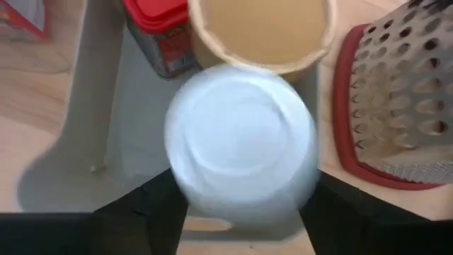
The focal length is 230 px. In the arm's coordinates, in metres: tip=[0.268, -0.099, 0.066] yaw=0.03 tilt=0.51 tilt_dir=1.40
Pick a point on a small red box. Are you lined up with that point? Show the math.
Small red box: at (24, 14)
Going straight down, the gripper lands at: (247, 167)
Offset right in the image ≈ -0.143 m
Offset up in the image ≈ 0.101 m
Image right, in the arm's axes = (cos(yaw), sin(yaw)) = (cos(0.03), sin(0.03)) = (1.000, 0.030)
Image up, in the arm's axes = (-sin(yaw), cos(yaw)) = (-0.030, 1.000)
Move = offset right × image right + offset up × image up = -0.143 × (1.000, 0.030) + 0.101 × (-0.030, 1.000) = (-0.146, 0.097) m
New position = tip + move = (0.268, -0.099) + (-0.146, 0.097) = (0.122, -0.002) m
Distance to move = √((-0.146)² + 0.097²) = 0.175 m
Lined up (within 0.02 m)? 0.175 ≥ 0.02, so no
